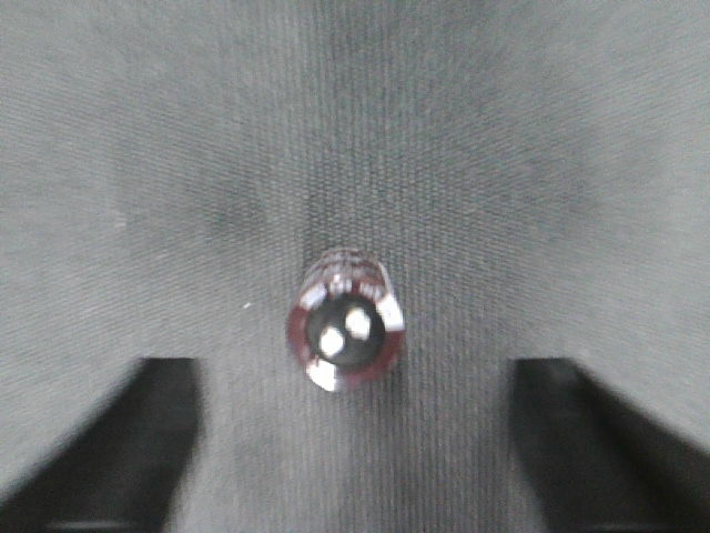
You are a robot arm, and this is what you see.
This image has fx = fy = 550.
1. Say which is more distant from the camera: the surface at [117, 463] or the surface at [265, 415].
From the camera's viewpoint, the farther of the surface at [117, 463] and the surface at [265, 415] is the surface at [265, 415].
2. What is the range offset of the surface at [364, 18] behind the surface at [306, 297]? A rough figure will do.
The additional distance from the camera to the surface at [364, 18], beyond the surface at [306, 297], is 24 millimeters.
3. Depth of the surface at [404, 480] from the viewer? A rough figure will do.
The range from the camera to the surface at [404, 480] is 186 millimeters.
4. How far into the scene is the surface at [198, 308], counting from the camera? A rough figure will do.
Looking through the camera, the surface at [198, 308] is about 174 millimeters away.
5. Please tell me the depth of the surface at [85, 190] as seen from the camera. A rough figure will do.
Relative to the camera, the surface at [85, 190] sits at a depth of 166 millimeters.
